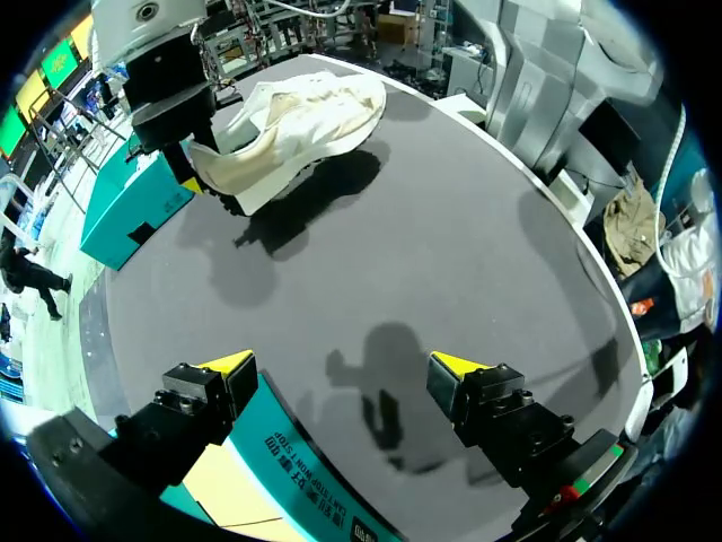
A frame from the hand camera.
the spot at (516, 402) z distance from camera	6.1 cm
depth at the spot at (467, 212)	35.8 cm
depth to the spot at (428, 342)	29.3 cm
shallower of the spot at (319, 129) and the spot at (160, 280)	the spot at (319, 129)
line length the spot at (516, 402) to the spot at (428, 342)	23.9 cm
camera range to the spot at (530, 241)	33.3 cm
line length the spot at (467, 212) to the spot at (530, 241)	13.1 cm
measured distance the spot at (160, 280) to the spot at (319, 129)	40.2 cm
